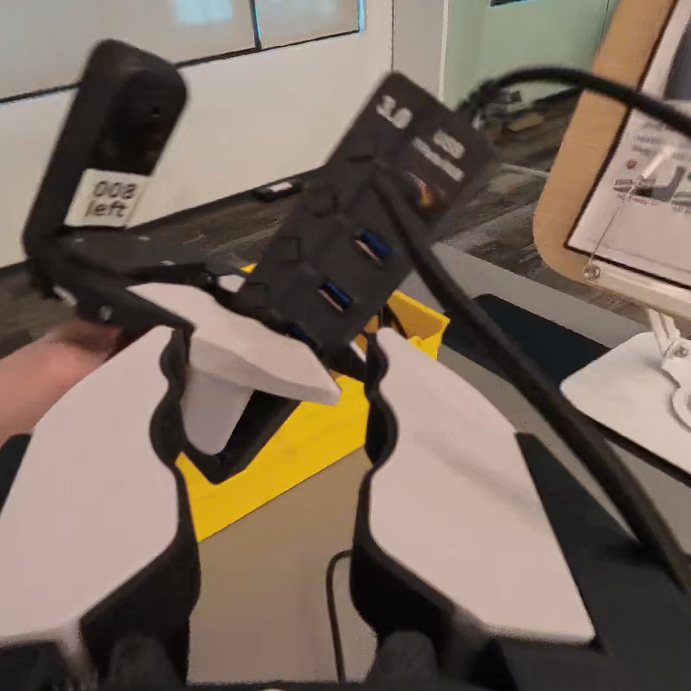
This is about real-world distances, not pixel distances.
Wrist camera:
The vector from pixel (x=15, y=356) to pixel (x=146, y=222) has a length of 9.4 feet.
Comparing pixel (x=308, y=152) and pixel (x=339, y=528), the more distant object is pixel (x=308, y=152).
Looking through the camera, pixel (x=146, y=222) is about 9.3 feet away.
